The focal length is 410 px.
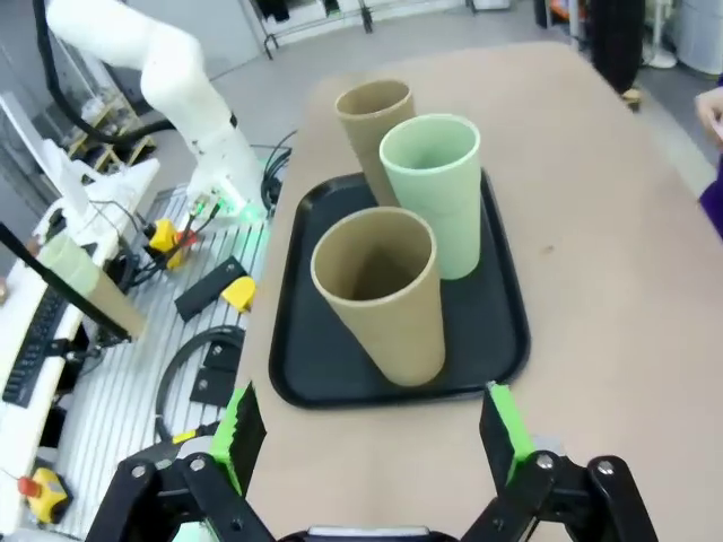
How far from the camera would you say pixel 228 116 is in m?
0.733

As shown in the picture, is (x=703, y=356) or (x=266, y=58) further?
(x=266, y=58)

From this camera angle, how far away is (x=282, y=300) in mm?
466

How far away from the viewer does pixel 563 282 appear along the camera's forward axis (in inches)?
15.56

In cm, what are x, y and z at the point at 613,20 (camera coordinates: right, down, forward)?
(124.8, -132.3, 150.7)

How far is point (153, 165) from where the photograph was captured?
1.035m

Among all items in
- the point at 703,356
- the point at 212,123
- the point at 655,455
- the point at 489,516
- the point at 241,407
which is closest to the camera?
the point at 489,516

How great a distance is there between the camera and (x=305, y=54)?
3.367 m

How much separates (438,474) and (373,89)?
403mm

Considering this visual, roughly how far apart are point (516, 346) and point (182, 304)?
60.3cm

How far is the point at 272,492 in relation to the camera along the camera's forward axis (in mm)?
342

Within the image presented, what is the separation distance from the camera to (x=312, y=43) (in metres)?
3.534

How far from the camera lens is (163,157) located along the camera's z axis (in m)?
2.941

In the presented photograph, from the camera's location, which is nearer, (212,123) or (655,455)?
(655,455)

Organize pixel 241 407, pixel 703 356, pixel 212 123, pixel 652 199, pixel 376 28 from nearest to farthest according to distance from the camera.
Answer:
1. pixel 241 407
2. pixel 703 356
3. pixel 652 199
4. pixel 212 123
5. pixel 376 28

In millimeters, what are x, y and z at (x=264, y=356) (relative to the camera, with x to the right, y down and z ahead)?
(-114, 82, 440)

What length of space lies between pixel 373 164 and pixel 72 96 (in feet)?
12.270

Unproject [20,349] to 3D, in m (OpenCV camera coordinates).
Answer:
(-0.811, 0.158, 0.704)

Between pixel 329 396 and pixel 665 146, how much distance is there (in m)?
2.142

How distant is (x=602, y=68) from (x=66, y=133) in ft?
12.510

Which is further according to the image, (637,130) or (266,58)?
(266,58)

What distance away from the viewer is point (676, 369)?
0.302 metres

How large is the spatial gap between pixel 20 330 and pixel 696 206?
133.5 cm
